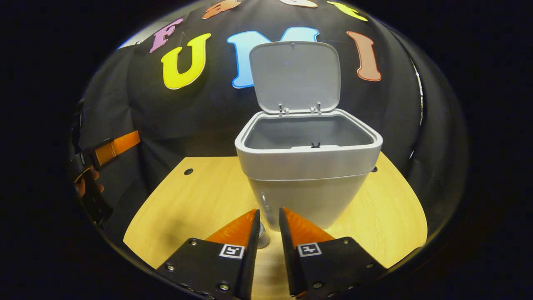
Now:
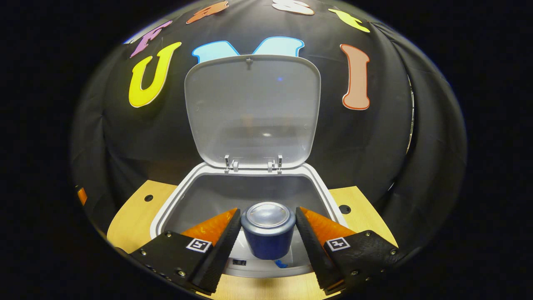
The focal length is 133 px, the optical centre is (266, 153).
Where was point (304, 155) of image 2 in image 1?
[335, 102]
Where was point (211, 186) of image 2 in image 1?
[267, 132]
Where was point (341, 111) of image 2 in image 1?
[359, 83]
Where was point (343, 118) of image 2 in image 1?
[361, 88]
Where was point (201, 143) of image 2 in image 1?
[260, 98]
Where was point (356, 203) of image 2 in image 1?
[383, 166]
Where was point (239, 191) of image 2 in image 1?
[288, 136]
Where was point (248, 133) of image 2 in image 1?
[296, 88]
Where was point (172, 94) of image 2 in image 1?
[212, 75]
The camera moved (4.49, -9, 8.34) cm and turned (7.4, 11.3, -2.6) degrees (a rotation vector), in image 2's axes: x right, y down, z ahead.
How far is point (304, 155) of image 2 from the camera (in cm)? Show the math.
Same point in image 1: (335, 102)
Lens distortion: too large to triangulate
Estimated depth ≈ 21.0 cm
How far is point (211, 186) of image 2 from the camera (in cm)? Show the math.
Same point in image 1: (267, 132)
Lens distortion: too large to triangulate
Estimated depth ≈ 23.5 cm
